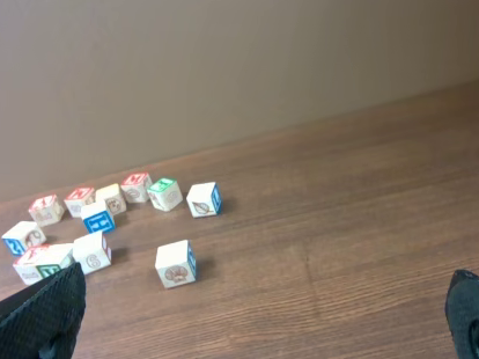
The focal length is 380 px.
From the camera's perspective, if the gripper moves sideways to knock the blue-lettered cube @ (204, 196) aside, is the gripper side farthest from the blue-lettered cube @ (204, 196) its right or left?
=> right
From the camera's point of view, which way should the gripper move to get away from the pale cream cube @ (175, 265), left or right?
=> right
